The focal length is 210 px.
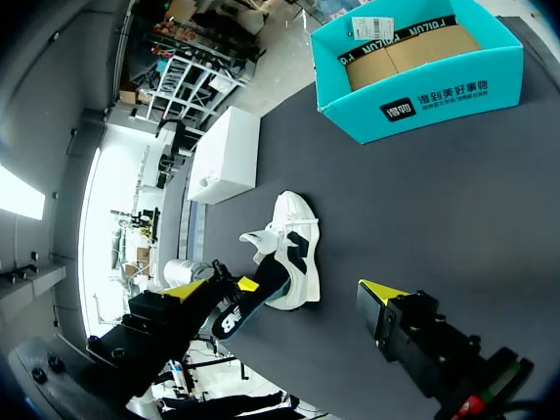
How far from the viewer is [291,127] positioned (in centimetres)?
62.4

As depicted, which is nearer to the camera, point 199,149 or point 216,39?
point 199,149

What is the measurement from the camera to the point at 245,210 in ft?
2.459

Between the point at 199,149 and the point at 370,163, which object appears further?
the point at 199,149

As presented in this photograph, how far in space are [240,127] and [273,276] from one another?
54.3 cm

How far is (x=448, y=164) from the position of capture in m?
0.270

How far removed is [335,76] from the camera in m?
0.395

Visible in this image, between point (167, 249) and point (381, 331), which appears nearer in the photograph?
point (381, 331)

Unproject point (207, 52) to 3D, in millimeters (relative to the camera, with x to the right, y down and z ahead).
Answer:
(-1113, -2380, 2293)

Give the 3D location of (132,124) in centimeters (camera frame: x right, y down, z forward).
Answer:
(-364.0, -207.5, 376.2)

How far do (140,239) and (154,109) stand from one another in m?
3.226

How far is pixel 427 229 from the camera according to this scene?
11.52 inches

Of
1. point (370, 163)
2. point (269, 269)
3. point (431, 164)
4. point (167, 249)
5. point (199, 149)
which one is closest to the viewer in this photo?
point (431, 164)

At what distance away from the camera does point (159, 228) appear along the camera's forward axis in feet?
11.220

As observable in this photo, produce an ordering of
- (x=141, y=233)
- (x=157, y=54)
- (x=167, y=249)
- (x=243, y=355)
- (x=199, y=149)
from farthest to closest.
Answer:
(x=141, y=233)
(x=157, y=54)
(x=167, y=249)
(x=199, y=149)
(x=243, y=355)

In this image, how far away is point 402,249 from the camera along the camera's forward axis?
325 millimetres

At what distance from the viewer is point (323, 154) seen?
504 mm

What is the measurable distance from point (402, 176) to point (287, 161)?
351mm

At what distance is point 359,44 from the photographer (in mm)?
383

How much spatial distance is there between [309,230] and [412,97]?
353 millimetres

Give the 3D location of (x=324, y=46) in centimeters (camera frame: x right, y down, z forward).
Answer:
(11.6, -43.3, 40.7)

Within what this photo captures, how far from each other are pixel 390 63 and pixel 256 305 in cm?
63.4

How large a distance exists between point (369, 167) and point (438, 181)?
0.503 feet
